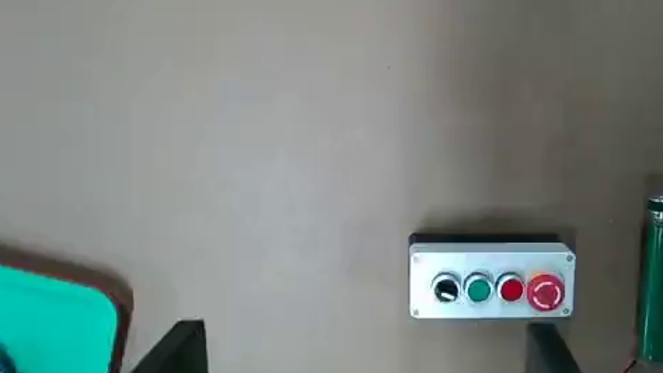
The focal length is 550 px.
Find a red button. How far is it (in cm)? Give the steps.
Location: (544, 288)
Edges: (527, 292), (564, 292)
Apparent size = 564 - 527 = 37 px
True size ≈ 3.7 cm
Depth = focal length × true size / apparent size = 550 × 3.7 / 37 = 55.0 cm
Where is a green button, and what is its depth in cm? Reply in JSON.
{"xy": [478, 290], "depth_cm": 55.2}
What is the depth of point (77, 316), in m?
0.620
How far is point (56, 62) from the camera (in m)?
0.587
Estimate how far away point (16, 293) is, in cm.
61.7
